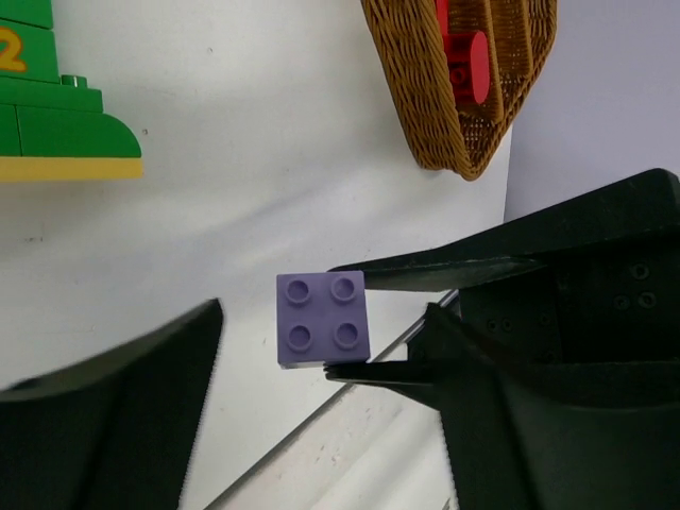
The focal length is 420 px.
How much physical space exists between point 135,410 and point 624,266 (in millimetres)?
151

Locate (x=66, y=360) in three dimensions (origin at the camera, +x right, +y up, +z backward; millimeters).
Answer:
(-143, -54, -216)

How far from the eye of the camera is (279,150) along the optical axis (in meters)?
0.298

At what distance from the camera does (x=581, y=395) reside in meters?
0.068

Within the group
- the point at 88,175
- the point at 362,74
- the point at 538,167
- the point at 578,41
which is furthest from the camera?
the point at 538,167

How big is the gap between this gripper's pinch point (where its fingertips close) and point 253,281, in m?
0.167

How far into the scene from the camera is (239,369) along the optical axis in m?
0.314

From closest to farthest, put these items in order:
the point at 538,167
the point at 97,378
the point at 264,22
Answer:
the point at 97,378 → the point at 264,22 → the point at 538,167

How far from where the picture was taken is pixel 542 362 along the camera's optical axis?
0.159 m

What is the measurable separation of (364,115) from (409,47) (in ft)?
0.212

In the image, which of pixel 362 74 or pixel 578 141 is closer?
pixel 362 74

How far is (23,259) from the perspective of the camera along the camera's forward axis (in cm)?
19.2

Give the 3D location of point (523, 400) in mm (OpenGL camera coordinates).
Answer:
(31, -24, -69)

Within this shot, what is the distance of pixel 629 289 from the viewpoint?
0.450 ft

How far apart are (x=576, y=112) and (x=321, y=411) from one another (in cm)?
57.7

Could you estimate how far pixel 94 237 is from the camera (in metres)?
0.213

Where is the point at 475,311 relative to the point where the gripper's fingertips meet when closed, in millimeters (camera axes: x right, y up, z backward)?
(67, -7, -37)

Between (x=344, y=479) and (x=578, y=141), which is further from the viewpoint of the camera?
(x=578, y=141)

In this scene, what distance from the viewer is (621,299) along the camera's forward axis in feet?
0.451

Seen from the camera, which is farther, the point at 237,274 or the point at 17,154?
the point at 237,274

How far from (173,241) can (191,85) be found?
3.59 inches

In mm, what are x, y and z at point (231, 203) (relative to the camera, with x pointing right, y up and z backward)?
(-71, 36, -275)

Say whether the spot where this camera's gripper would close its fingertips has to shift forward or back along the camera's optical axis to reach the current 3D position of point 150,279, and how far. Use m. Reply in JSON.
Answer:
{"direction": "forward", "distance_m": 0.093}

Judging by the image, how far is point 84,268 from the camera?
21.3 cm

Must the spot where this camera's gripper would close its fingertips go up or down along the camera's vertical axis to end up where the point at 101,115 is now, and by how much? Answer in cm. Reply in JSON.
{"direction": "up", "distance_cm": 7.9}

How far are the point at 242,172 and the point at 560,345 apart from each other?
21.2 cm
